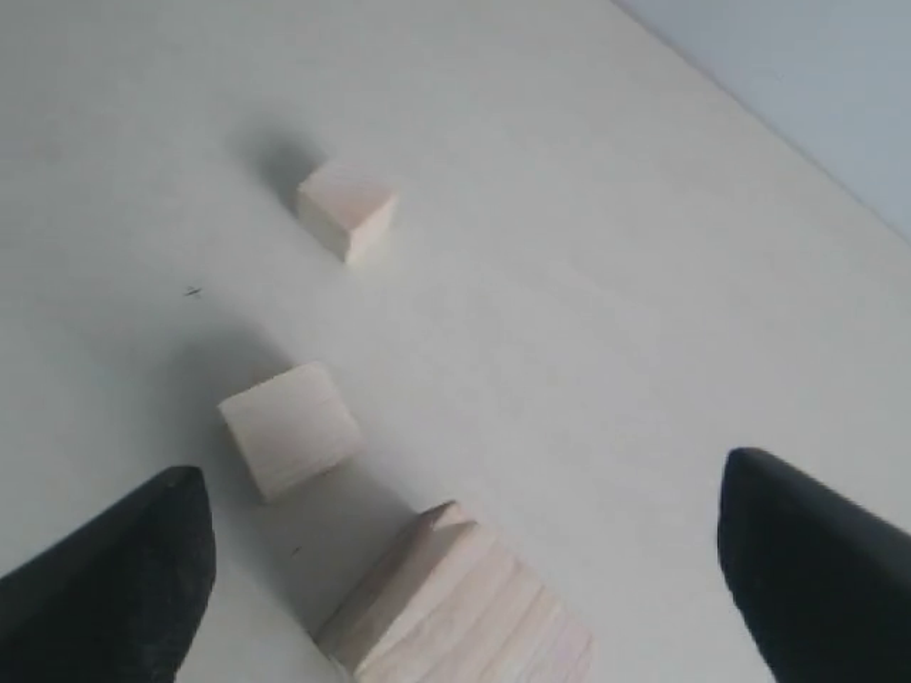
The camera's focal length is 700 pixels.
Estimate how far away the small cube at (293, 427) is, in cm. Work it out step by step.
True size ≈ 5.0 cm
Edges: (242, 453), (344, 403)
Size in pixels = √((344 - 242)² + (453 - 403)²) = 114 px
Distance = focal length · true size / size in pixels = 700 · 5.0 / 114 = 30.7 cm
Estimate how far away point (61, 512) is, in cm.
33.1
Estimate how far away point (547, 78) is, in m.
0.49
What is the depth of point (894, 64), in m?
0.45
